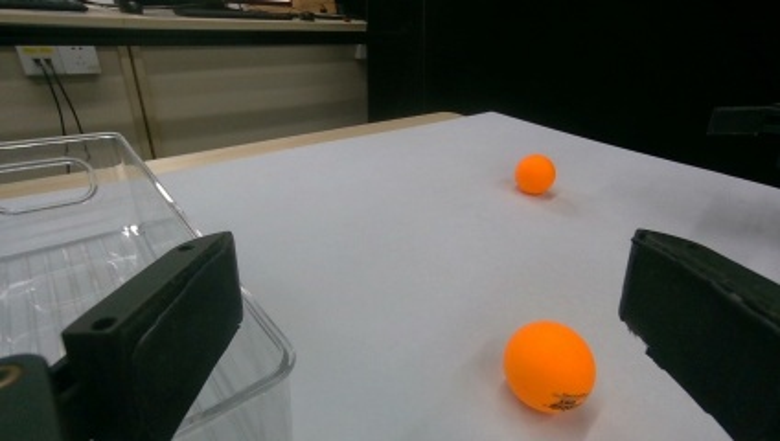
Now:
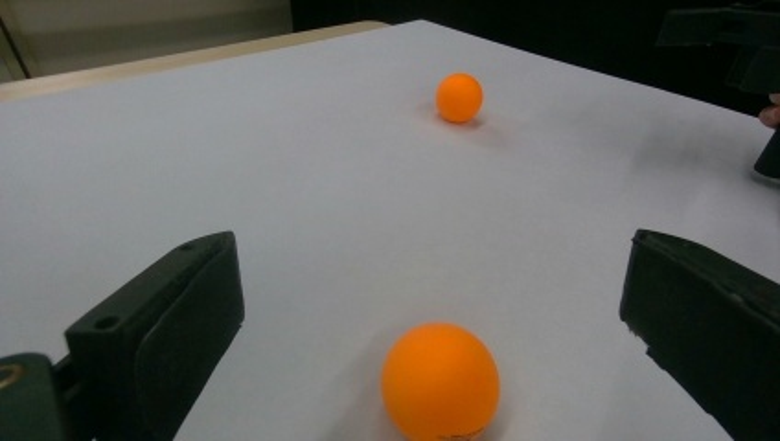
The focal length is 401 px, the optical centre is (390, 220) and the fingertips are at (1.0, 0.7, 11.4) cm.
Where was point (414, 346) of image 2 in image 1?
[530, 333]
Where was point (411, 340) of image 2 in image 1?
[526, 330]
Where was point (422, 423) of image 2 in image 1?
[539, 385]
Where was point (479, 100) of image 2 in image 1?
[552, 176]
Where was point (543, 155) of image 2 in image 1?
[612, 222]
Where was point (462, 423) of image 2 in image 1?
[571, 386]
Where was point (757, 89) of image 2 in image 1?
out of view
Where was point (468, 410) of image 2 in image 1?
[575, 377]
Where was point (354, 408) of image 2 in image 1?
[476, 386]
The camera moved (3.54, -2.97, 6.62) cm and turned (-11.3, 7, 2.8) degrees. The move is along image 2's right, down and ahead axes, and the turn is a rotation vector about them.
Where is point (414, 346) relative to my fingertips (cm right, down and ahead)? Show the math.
Same point in image 1: (530, 333)
Lens distortion: small
Without the rotation = (530, 333) rotated by (11.3, -7, -2.8) degrees = (476, 243)
Disparity in y = 243 - 346 = -103 px
Pixels from centre = 243 - 220 = 23 px
Depth = (focal length * move down - pixels from centre * move ahead) / disparity = (401 * (-2.97) - 23 * 6.62) / (-103) = (-1190.97 - 152.26) / (-103) = -1343.23 / (-103) = 13.0 cm
Right of the camera = (x - centre x) * depth / focal length = (414 - 390) * 13.0 / 401 = 0.8 cm
Down from the camera = (y - centre y) * depth / focal length = (346 - 220) * 13.0 / 401 = 4.1 cm
Offset = (right, down, depth) - fingertips = (0.8, 4.1, 13.0) - (1.0, 0.7, 11.4) = (-0.2, 3.4, 1.6) cm
Between the fingers? no
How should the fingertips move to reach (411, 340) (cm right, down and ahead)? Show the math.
Same point in image 1: (526, 330)
Lens distortion: small
Without the rotation = (526, 330) rotated by (11.3, -7, -2.8) degrees = (473, 241)
Disparity in y = 241 - 340 = -99 px
Pixels from centre = 241 - 220 = 21 px
Depth = (focal length * move down - pixels from centre * move ahead) / disparity = (401 * (-2.97) - 21 * 6.62) / (-99) = (-1190.97 - 139.02) / (-99) = -1329.99 / (-99) = 13.4 cm
Right of the camera = (x - centre x) * depth / focal length = (411 - 390) * 13.4 / 401 = 0.7 cm
Down from the camera = (y - centre y) * depth / focal length = (340 - 220) * 13.4 / 401 = 4.0 cm
Offset = (right, down, depth) - fingertips = (0.7, 4.0, 13.4) - (1.0, 0.7, 11.4) = (-0.3, 3.3, 2.0) cm
Between the fingers? no
